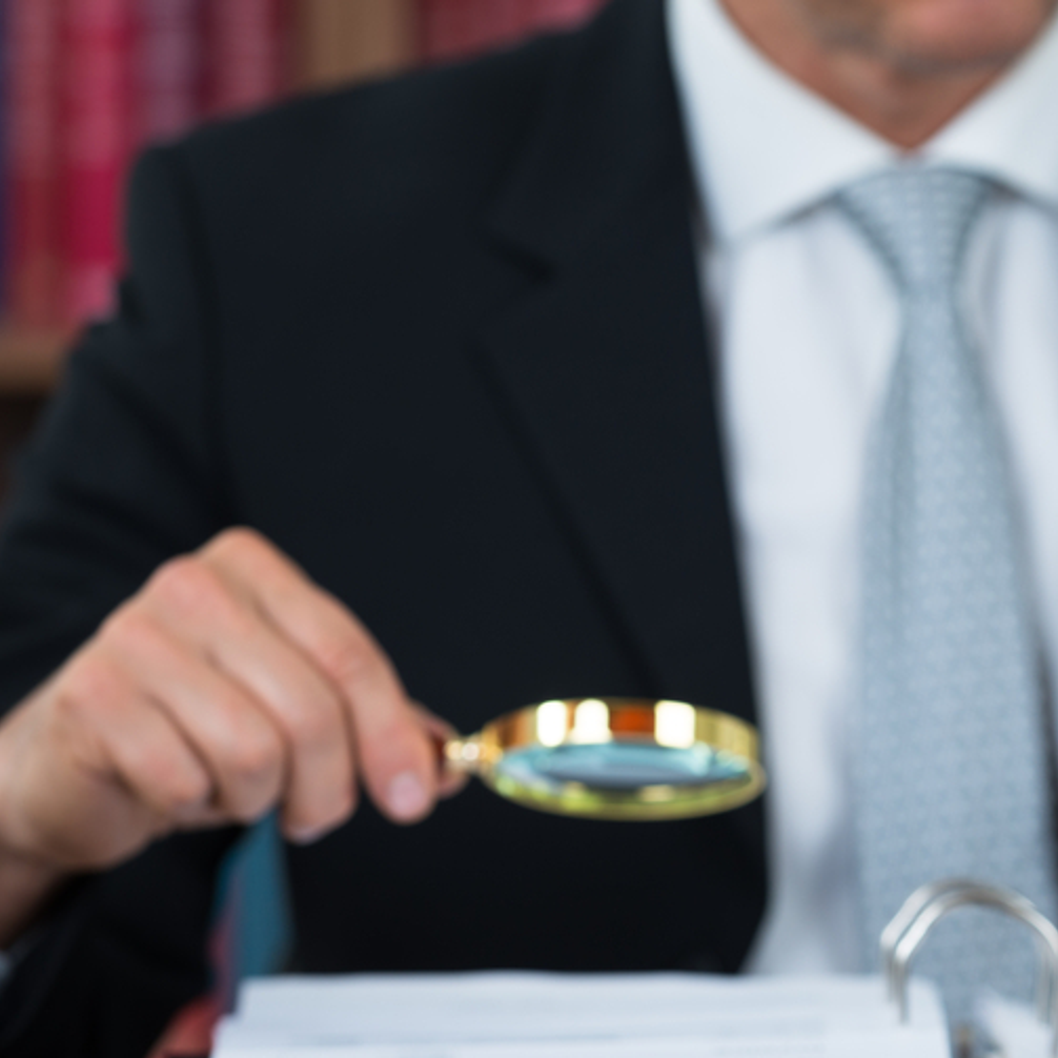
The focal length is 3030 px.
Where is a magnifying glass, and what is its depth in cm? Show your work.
Location: (613, 758)
Endpoints: (444, 754), (760, 762)
Apparent size = √((760 − 444)² + (762 − 754)²) = 316 px
Physical size ≈ 10.6 cm
Distance from the camera = focal length × physical size / apparent size = 3030 × 10.6 / 316 = 101.6 cm
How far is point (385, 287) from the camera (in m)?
1.38
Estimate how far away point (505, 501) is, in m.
1.35
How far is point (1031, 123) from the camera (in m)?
1.39
